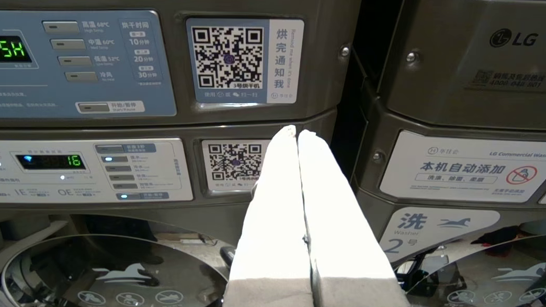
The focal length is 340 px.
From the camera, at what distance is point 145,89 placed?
319 millimetres

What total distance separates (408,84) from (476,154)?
0.126m

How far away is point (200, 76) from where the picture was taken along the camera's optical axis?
12.69 inches

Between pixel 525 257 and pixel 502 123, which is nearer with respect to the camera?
pixel 502 123

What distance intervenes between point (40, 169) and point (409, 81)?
0.419 metres

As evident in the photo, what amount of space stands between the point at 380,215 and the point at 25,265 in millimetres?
608

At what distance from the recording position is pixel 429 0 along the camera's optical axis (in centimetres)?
30.3

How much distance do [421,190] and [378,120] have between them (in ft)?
0.383

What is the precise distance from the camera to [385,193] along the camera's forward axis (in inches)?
18.18

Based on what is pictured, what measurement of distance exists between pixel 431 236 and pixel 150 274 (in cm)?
47.9

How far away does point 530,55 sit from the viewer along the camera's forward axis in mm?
312

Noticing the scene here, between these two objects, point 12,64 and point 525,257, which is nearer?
point 12,64

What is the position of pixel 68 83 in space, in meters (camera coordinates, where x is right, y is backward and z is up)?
(-0.187, -0.309, 0.064)

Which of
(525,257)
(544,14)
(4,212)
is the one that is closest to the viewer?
(544,14)

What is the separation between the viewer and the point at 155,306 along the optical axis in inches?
26.74

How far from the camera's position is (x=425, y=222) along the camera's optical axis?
19.26 inches

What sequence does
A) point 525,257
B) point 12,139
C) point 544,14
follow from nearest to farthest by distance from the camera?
point 544,14 < point 12,139 < point 525,257

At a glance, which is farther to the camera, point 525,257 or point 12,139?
point 525,257

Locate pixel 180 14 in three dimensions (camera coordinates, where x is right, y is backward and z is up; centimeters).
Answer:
(-7.5, -27.7, 11.2)

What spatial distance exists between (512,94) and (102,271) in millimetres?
654

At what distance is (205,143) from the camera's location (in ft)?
1.255

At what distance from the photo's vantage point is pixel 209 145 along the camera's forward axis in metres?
0.384

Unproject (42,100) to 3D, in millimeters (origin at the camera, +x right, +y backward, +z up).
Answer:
(-220, -321, 51)
